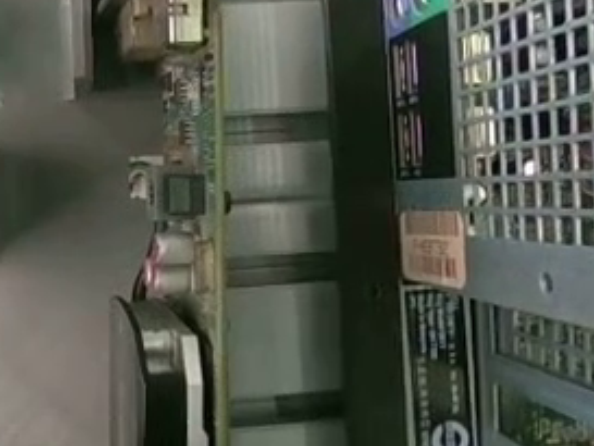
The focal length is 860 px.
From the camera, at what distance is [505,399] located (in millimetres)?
234

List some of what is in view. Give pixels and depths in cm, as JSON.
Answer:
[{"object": "gpu", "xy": [177, 340], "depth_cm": 15.9}]

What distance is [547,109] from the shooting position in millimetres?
160

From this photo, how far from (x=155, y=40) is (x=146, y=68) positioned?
0.047 m

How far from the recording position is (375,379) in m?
0.234

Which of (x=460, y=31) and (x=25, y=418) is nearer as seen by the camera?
(x=460, y=31)

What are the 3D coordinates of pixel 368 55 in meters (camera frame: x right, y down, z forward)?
(0.018, -0.044, 0.230)

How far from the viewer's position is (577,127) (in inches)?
5.92

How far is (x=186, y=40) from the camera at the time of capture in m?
0.153

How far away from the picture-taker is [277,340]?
0.809 feet

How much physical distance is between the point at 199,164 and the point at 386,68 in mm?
84

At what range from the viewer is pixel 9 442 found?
0.737 ft

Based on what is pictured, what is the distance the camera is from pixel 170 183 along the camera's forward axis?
163 mm

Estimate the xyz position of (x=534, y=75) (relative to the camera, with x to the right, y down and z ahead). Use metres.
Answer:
(0.042, -0.027, 0.163)

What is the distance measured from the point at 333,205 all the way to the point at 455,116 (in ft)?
0.158

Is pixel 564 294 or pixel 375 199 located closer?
pixel 564 294

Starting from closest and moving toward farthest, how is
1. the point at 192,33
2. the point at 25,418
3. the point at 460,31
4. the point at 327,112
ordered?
the point at 192,33 < the point at 460,31 < the point at 25,418 < the point at 327,112

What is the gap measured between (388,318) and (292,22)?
0.086 metres
